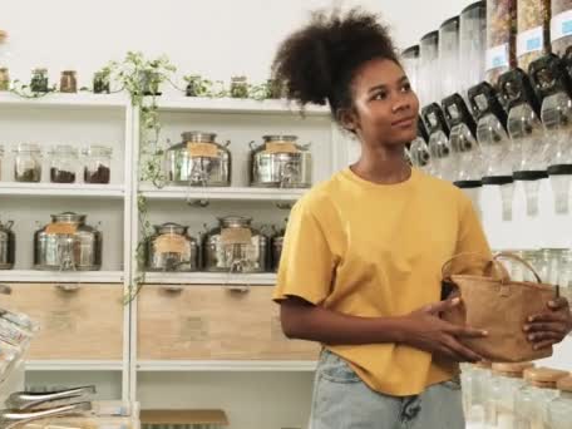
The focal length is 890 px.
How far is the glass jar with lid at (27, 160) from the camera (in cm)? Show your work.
Edges: (27, 143), (27, 182)
Actual span: about 15.5 cm
Span in pixels = 182 - 143 = 39 px
Depth = focal length * actual span / span in pixels = 890 * 15.5 / 39 = 353.7 cm
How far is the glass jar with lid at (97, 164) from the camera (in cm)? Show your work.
Edges: (97, 145), (97, 184)
Actual span: about 15.6 cm
Span in pixels = 184 - 145 = 39 px
Depth = focal length * actual span / span in pixels = 890 * 15.6 / 39 = 356.0 cm
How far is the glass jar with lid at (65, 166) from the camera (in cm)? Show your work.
Edges: (63, 144), (63, 183)
Actual span: about 15.5 cm
Span in pixels = 183 - 144 = 39 px
Depth = focal length * actual span / span in pixels = 890 * 15.5 / 39 = 353.7 cm
